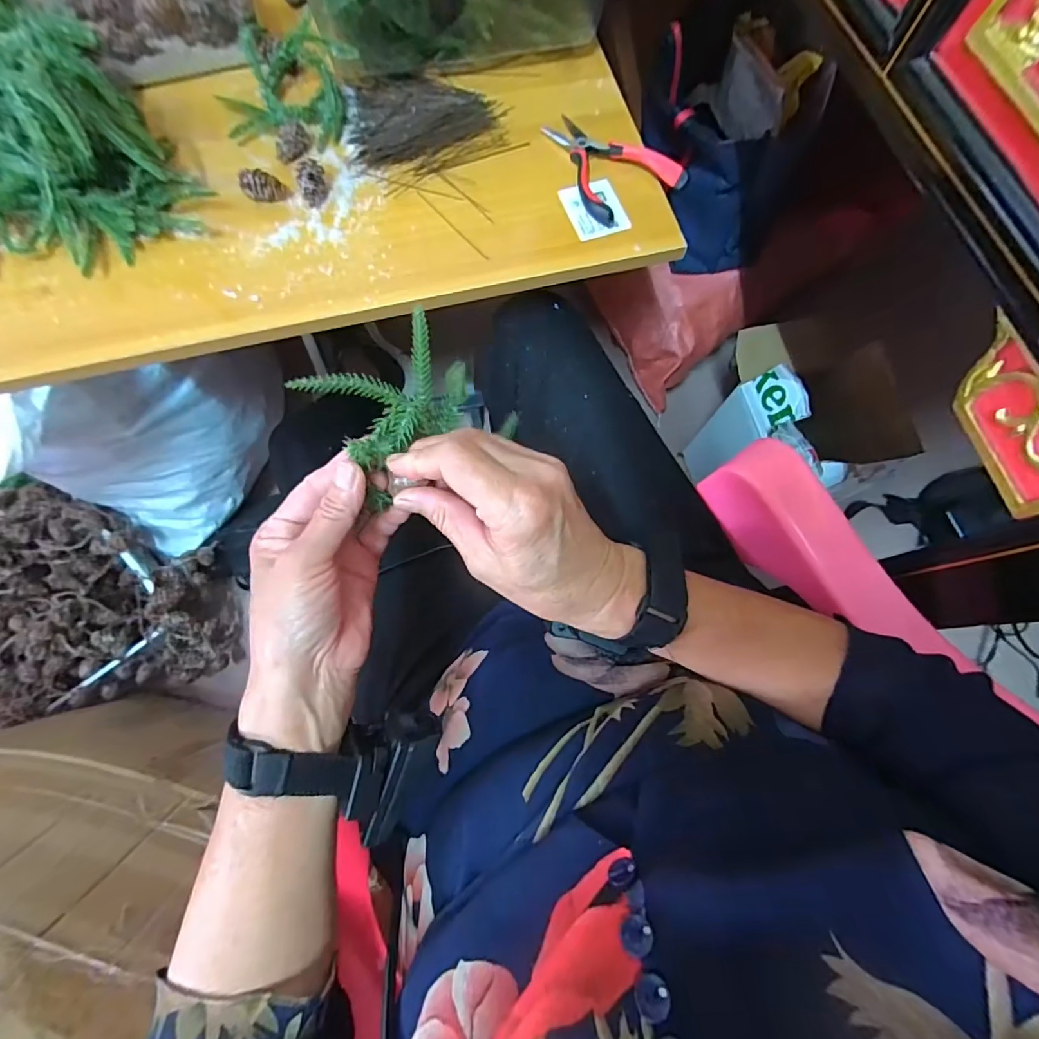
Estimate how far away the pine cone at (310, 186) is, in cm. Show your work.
Opposite edges: (303, 158), (319, 208)
Physical size across the line of sight ≈ 4.4 cm
Size in the image = √((319 - 303)² + (208 - 158)²) = 52 px
Focal length ≈ 490 px
Depth = focal length × physical size / size in the image = 490 × 4.4 / 52 = 41.5 cm
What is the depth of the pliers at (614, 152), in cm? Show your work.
Opposite edges: (552, 128), (608, 227)
Physical size across the line of sight ≈ 10.3 cm
Size in the image = √((608 - 552)² + (227 - 128)²) = 114 px
Depth = focal length × physical size / size in the image = 490 × 10.3 / 114 = 44.3 cm
